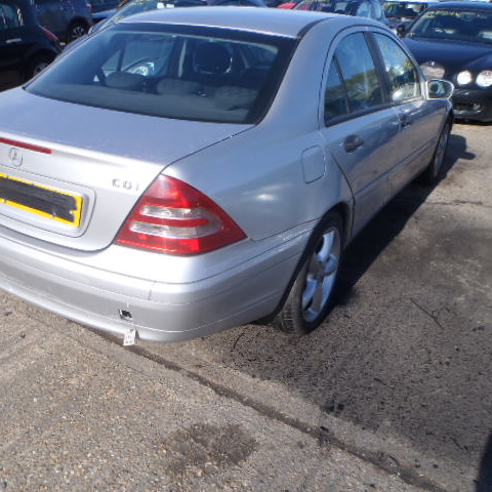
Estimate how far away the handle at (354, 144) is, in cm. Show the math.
Endpoints: (343, 143), (363, 143)
Real size ≈ 9.1 cm
Apparent size = 363 - 343 = 20 px
Focal length ≈ 530 px
Distance from the camera = focal length × real size / apparent size = 530 × 9.1 / 20 = 241.2 cm
